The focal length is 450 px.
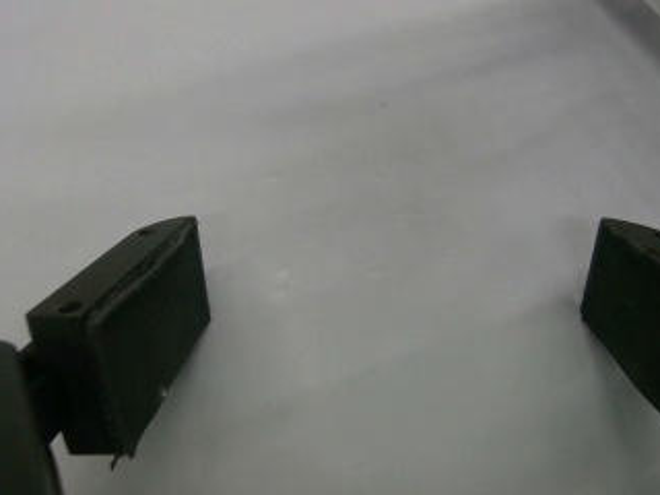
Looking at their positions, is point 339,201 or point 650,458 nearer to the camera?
point 650,458

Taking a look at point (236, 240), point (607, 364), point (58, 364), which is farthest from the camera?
point (236, 240)

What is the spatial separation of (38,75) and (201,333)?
13.2 cm

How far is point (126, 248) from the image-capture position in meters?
0.088

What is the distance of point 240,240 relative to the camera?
138 millimetres

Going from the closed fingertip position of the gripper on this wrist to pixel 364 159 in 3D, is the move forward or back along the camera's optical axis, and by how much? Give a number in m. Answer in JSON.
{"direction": "forward", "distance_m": 0.037}

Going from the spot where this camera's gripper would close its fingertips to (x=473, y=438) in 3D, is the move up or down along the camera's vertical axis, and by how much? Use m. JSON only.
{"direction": "down", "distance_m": 0.044}

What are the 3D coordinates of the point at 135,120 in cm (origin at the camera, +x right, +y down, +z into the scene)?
(-6.7, -4.4, 16.0)

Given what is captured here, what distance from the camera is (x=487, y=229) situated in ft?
0.447

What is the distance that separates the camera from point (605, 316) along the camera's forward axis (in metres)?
0.092

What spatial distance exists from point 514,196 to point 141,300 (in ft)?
0.372

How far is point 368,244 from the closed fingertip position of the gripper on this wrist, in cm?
2.8

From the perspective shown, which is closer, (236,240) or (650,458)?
(650,458)

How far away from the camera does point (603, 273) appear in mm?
92

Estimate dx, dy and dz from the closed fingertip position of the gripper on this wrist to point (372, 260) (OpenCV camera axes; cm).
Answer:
(-0.7, -0.2, 2.3)

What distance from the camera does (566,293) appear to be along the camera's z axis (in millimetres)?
112

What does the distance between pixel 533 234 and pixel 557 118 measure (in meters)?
0.048

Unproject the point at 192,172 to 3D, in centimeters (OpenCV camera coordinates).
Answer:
(-4.5, -2.5, 15.0)

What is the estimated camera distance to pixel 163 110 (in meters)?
0.161

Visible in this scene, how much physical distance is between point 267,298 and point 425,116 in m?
0.083

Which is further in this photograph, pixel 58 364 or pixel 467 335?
pixel 467 335

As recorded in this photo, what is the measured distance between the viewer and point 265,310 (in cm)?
12.6

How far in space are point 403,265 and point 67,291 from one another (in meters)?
0.087

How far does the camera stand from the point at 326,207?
5.60 inches

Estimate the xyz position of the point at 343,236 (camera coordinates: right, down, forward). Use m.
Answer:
(0.004, -0.004, 0.138)

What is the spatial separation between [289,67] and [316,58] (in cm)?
1.1

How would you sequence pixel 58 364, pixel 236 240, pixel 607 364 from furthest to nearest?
1. pixel 236 240
2. pixel 607 364
3. pixel 58 364
